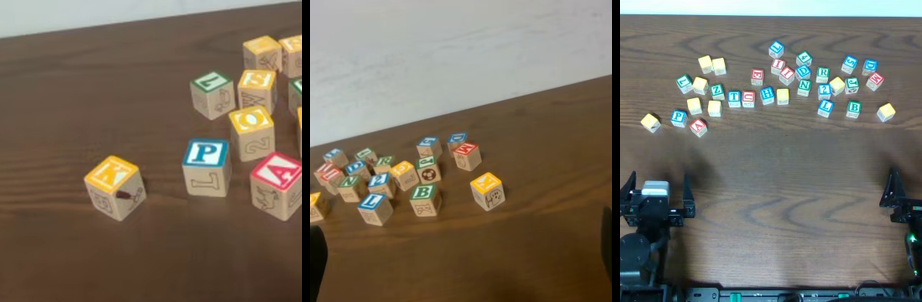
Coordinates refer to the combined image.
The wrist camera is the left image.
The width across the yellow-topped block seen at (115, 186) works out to 0.044 m.
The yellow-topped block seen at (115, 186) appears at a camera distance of 0.306 m.
